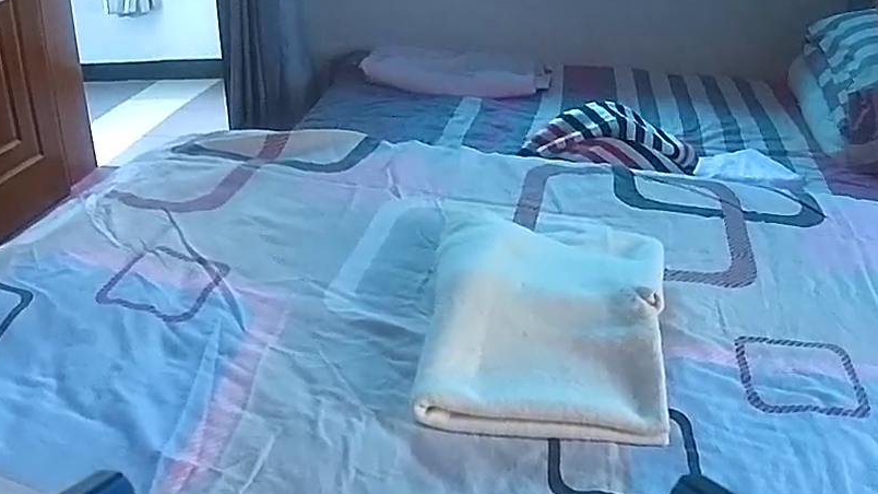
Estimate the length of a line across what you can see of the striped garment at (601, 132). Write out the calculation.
True span ≈ 27.5 cm
Endpoints: (544, 125), (688, 143)
Span in pixels = √((688 - 544)² + (143 - 125)²) = 145 px
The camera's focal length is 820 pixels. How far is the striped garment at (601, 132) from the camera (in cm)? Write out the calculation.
Depth = focal length × true span / span in pixels = 820 × 27.5 / 145 = 155.5 cm
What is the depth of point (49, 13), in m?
2.67
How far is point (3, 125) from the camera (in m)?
2.56
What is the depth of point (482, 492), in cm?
52.0
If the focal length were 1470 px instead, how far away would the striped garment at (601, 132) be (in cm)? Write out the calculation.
Depth = focal length × true span / span in pixels = 1470 × 27.5 / 145 = 278.8 cm
